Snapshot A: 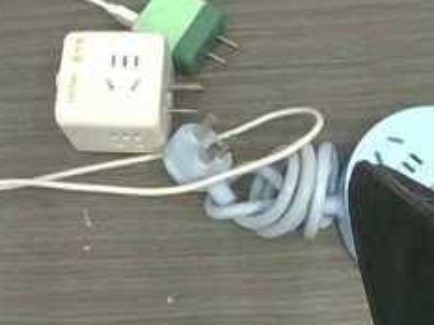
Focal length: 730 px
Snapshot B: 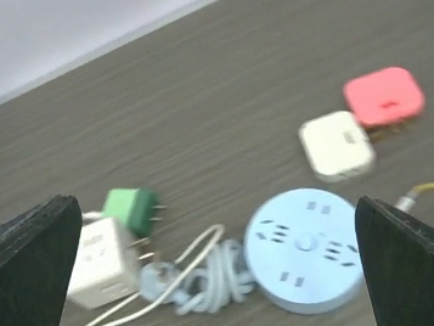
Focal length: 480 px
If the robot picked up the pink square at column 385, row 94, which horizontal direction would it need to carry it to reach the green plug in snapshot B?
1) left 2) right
1
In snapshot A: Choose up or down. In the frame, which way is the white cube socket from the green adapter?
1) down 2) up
1
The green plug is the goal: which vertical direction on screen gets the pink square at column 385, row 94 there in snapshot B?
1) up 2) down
2
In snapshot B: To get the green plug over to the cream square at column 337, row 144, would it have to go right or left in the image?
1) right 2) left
1
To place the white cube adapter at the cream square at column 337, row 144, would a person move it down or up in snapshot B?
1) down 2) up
2
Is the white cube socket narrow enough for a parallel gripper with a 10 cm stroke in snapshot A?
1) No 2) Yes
2
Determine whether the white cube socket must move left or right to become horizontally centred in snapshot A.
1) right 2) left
1
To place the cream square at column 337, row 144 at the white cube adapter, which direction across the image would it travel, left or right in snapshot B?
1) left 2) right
1
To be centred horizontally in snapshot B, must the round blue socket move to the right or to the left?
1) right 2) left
2
